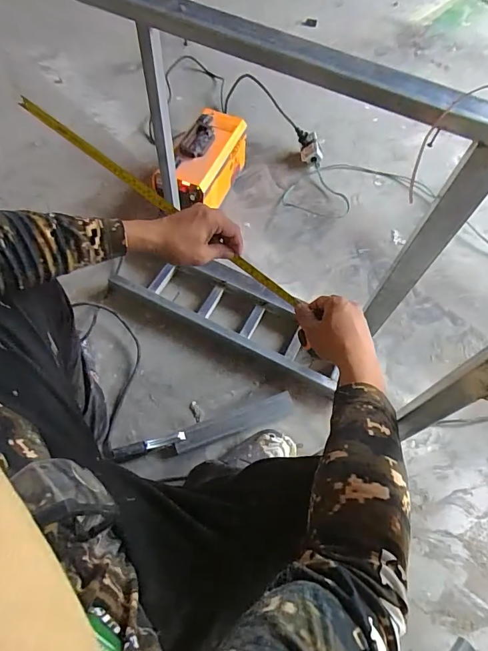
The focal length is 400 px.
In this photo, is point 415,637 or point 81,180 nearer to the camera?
point 415,637

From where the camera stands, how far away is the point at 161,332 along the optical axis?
101.2 centimetres

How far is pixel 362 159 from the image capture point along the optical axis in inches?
54.35

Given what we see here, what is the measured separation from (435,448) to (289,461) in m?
0.57

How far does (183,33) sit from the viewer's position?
0.54m

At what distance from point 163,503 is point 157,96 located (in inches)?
25.74

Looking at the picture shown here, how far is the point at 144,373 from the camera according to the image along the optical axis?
972 mm

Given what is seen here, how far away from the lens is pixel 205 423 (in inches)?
35.91

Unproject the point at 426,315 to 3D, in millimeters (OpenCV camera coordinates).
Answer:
(498, -26, 1092)

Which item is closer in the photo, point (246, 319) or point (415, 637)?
point (415, 637)

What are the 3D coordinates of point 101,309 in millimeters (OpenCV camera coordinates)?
(-357, -39, 1001)

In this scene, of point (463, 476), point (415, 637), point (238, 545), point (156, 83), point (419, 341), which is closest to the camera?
point (238, 545)

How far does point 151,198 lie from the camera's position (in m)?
0.60

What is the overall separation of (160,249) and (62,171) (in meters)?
0.98

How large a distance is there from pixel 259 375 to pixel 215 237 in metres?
0.47

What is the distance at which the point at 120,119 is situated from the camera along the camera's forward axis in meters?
1.43

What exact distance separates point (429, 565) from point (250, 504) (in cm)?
60.4

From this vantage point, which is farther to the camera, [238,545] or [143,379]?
[143,379]

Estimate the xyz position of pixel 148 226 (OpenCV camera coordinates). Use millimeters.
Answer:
(-124, -128, 517)

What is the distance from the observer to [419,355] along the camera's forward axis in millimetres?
1039

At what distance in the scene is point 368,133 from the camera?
146.0cm

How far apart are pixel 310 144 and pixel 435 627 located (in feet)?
4.10

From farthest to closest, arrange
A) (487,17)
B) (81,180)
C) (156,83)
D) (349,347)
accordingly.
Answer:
(487,17) > (81,180) > (156,83) > (349,347)
